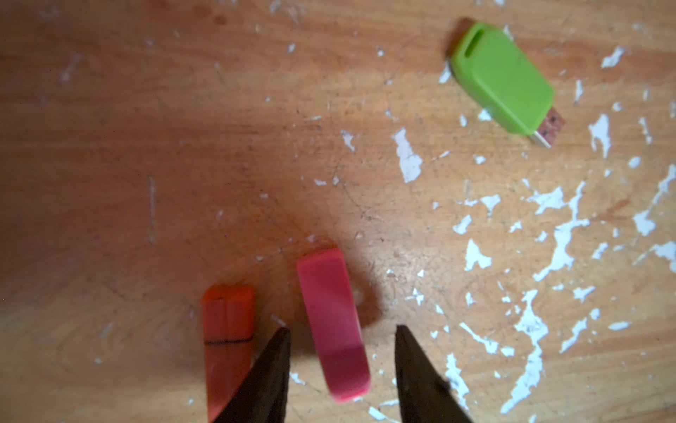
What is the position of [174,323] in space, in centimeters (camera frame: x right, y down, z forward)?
(-6.2, 4.1, 8.7)

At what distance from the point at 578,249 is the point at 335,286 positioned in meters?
0.124

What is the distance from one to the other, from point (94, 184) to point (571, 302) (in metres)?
0.212

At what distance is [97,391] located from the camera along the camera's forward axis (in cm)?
8.7

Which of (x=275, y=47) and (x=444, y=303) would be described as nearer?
(x=275, y=47)

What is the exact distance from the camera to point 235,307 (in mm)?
84

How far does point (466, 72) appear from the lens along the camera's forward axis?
0.084m

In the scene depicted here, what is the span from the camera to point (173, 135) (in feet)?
0.250

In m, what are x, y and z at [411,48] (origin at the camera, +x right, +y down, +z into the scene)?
(0.025, -0.052, 0.084)

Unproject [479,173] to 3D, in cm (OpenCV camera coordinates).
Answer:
(5.7, -1.2, 9.9)

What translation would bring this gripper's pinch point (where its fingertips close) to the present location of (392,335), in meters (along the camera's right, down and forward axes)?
(0.023, 0.005, 0.012)

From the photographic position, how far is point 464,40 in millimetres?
83

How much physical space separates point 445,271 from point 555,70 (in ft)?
0.296

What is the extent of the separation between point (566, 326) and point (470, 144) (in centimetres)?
11.3

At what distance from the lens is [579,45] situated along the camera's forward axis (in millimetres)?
97

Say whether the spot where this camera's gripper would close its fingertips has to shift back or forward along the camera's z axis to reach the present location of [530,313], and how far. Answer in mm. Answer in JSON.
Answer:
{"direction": "forward", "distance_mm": 25}

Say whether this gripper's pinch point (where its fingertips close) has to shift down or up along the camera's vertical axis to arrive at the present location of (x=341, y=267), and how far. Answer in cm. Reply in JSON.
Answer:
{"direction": "up", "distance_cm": 2.9}

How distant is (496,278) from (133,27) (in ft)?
0.529

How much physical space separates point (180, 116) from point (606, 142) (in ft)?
0.581

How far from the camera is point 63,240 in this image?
0.249ft

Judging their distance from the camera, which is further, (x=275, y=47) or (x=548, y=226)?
(x=548, y=226)

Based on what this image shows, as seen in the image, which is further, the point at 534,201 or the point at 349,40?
the point at 534,201

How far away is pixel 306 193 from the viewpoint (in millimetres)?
88

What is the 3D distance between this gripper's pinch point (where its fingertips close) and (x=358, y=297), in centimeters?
1.6

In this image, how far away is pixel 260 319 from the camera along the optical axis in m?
0.095
